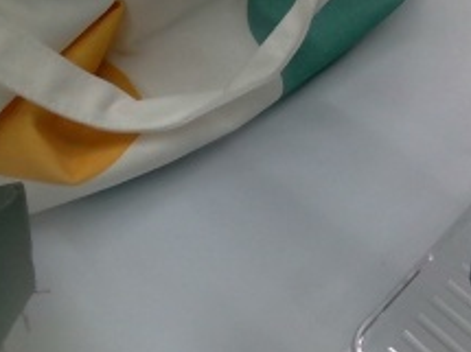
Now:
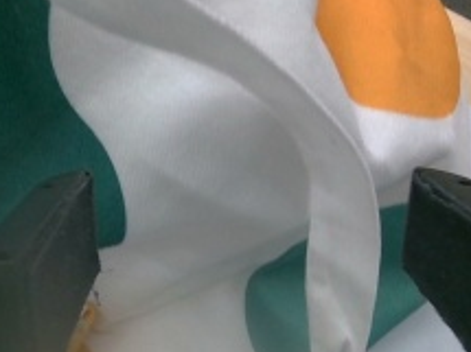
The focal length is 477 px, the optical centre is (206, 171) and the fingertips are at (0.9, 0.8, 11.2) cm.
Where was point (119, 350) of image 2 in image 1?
[143, 64]
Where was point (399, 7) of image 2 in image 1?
out of view
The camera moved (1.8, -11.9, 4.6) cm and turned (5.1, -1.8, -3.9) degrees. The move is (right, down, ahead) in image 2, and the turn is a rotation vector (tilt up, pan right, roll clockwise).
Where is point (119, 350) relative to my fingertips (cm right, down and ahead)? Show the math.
Same point in image 1: (143, 64)
Lens distortion: small
Corrected for the turn = (143, 64) rotated by (-5.1, 1.8, 3.9) degrees = (165, 105)
Disparity in y = 105 - 350 = -245 px
Pixels from centre = 105 - 171 = -66 px
Depth = (focal length * move down - pixels from centre * move ahead) / disparity = (477 * (-11.9) - (-66) * 4.6) / (-245) = (-5676.3 - (-303.6)) / (-245) = -5372.7 / (-245) = 21.9 cm
Right of the camera = (x - centre x) * depth / focal length = (119 - 206) * 21.9 / 477 = -4.0 cm
Down from the camera = (y - centre y) * depth / focal length = (350 - 171) * 21.9 / 477 = 8.2 cm
Offset = (right, down, depth) - fingertips = (-4.0, 8.2, 21.9) - (0.9, 0.8, 11.2) = (-4.9, 7.4, 10.7) cm
Is that point where the fingertips would close? no
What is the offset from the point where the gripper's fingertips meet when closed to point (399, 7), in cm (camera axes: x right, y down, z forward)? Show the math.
Same point in image 1: out of view, so can't triangulate
Estimated depth ≈ 17.9 cm
Right of the camera = (x - centre x) * depth / focal length = (399 - 206) * 17.9 / 477 = 7.2 cm
Down from the camera = (y - centre y) * depth / focal length = (7 - 171) * 17.9 / 477 = -6.2 cm
Offset = (right, down, depth) - fingertips = (7.2, -6.2, 17.9) - (0.9, 0.8, 11.2) = (6.3, -7.0, 6.7) cm
Is that point where the fingertips would close? no
